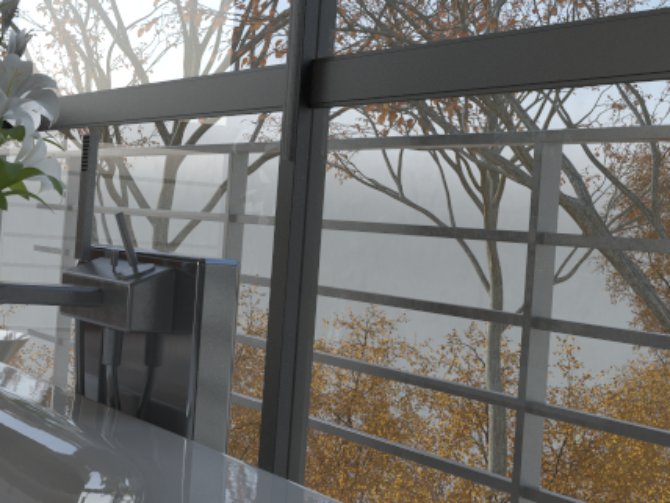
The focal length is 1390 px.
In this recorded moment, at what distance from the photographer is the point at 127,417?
177cm

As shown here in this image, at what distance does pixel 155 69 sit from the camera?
5001 mm

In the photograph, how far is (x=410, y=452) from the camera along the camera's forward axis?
4.93 metres

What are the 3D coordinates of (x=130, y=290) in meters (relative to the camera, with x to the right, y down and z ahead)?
(-0.26, 0.05, 1.79)

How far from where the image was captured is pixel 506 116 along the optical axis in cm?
1238

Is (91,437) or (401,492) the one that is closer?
(91,437)

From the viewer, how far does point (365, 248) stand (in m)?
3.83

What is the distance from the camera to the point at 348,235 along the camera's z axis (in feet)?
12.8

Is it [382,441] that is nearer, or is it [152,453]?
[152,453]

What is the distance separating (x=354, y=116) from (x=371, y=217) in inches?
12.5

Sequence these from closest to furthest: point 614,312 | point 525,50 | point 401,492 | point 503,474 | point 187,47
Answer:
point 525,50
point 614,312
point 187,47
point 503,474
point 401,492

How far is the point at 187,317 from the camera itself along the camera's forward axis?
1786 mm

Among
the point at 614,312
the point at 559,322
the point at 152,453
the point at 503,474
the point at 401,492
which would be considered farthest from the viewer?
the point at 401,492

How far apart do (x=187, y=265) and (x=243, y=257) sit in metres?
2.57

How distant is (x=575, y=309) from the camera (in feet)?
10.6

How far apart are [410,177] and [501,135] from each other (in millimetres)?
1411

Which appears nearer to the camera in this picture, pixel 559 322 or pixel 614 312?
pixel 614 312

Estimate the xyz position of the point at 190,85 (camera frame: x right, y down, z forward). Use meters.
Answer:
(-0.32, -0.37, 3.09)

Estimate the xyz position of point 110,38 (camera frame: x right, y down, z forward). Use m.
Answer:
(-0.89, -0.85, 5.44)

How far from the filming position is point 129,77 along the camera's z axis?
17.2 ft

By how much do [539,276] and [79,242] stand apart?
2.95 m

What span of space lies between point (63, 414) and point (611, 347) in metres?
1.71

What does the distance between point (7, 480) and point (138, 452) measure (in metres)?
0.21
